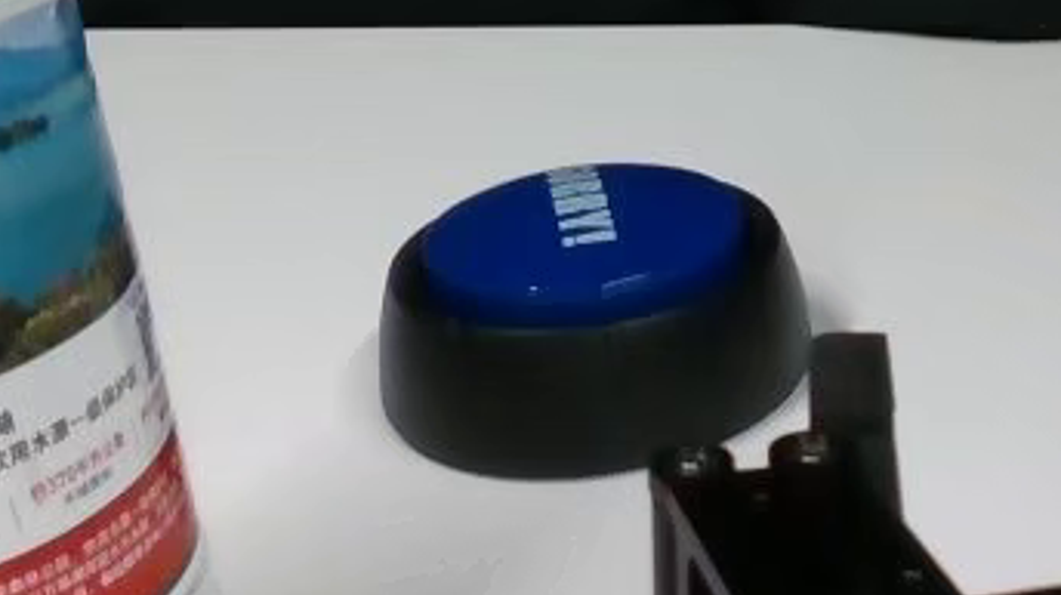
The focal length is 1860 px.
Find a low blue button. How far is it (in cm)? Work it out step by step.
Pixel: (593, 242)
Edge pixels: (422, 270), (746, 224)
Span in pixels = sqrt((746 - 422)^2 + (270 - 224)^2) = 327 px
Real span: about 6.4 cm
Depth = focal length * real span / span in pixels = 1860 * 6.4 / 327 = 36.4 cm
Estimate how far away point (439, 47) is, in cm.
60.7
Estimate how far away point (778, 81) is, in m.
0.552
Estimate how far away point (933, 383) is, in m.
0.371
